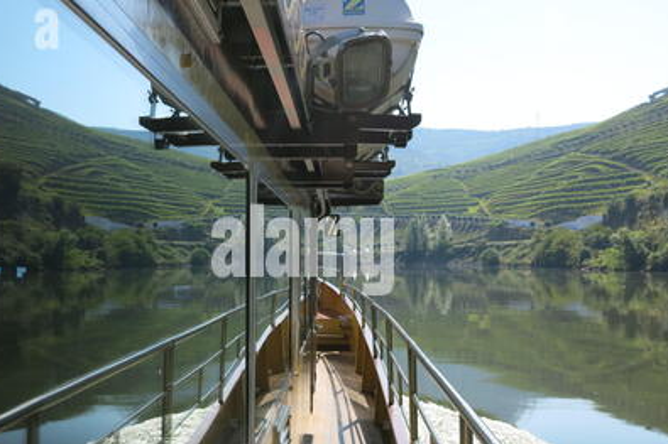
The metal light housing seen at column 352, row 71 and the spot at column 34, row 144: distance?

5.1 feet

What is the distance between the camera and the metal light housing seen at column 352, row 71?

8.7 feet

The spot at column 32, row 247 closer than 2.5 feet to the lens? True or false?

false

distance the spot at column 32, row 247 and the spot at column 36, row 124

0.8 feet

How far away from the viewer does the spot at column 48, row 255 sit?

4.6 feet

